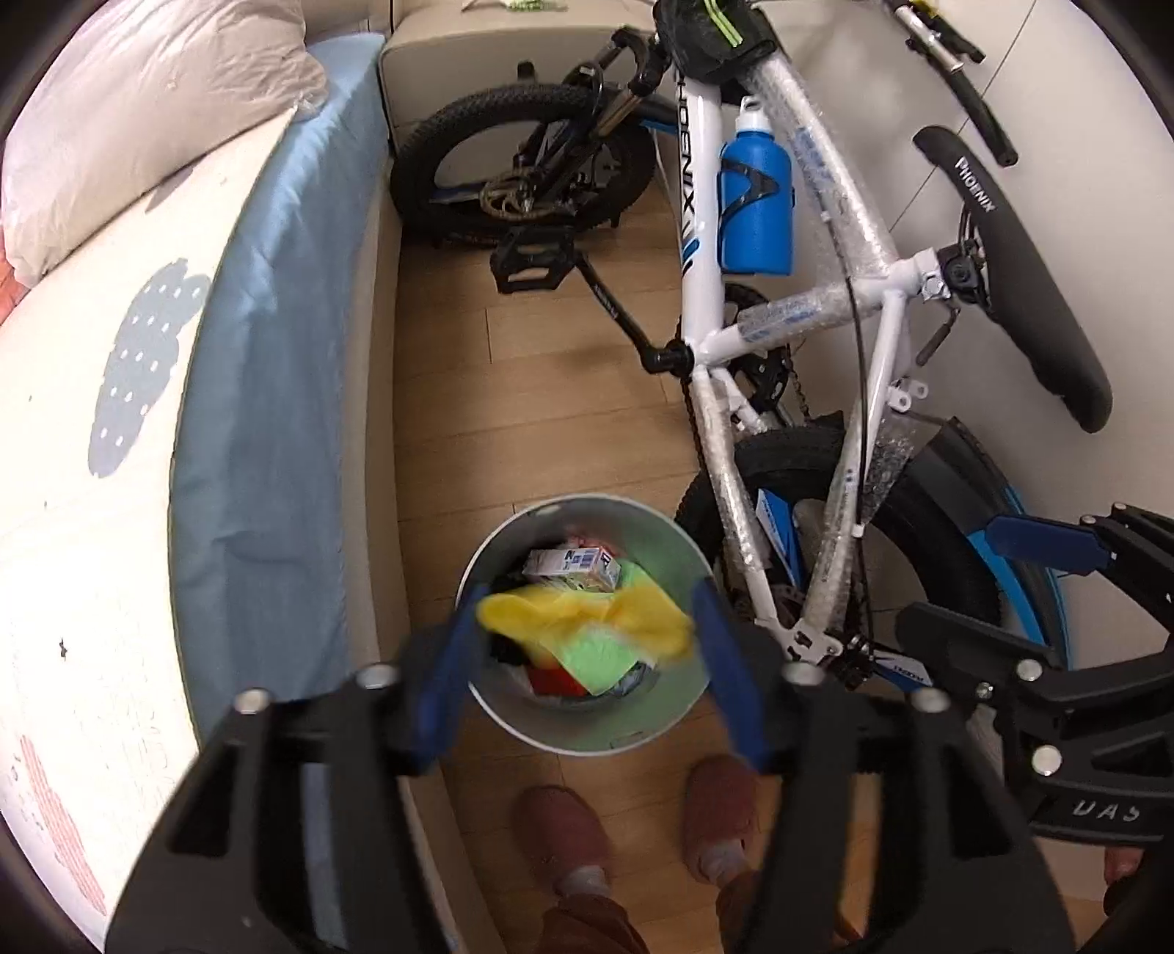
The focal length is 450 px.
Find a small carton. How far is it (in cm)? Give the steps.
Pixel: (577, 568)
Opposite edges: (526, 561), (620, 571)
Span in pixels = √((620 − 526)² + (571 − 561)²) = 95 px
Real span ≈ 11.6 cm
Distance = focal length × real span / span in pixels = 450 × 11.6 / 95 = 54.9 cm
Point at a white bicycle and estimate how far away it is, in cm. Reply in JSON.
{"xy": [703, 352], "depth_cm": 44.0}
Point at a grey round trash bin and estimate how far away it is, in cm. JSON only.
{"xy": [605, 733], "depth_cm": 36.6}
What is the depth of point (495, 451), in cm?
67.3
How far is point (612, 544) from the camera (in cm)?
53.9
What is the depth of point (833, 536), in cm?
31.2
